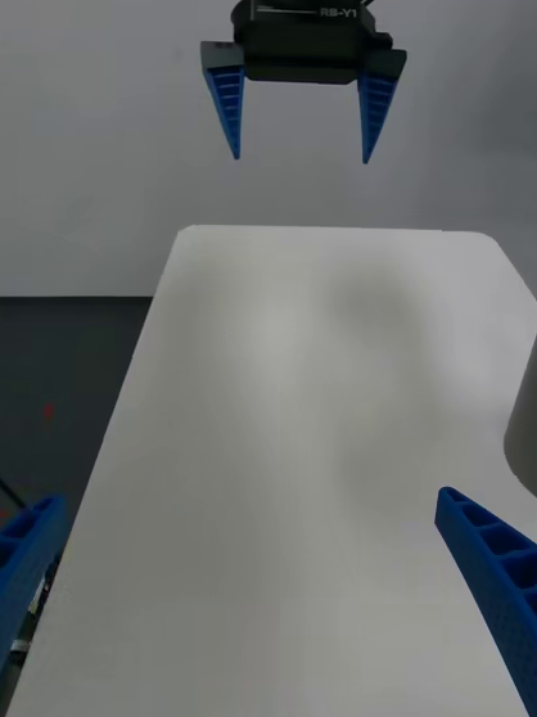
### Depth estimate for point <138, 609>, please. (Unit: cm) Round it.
42 centimetres.

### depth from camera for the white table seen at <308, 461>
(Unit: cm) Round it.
55 centimetres.

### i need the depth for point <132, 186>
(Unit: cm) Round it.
178 centimetres.

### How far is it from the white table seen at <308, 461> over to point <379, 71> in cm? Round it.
38 centimetres.

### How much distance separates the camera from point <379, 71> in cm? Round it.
43 centimetres.

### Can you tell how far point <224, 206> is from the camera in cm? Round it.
183 centimetres.

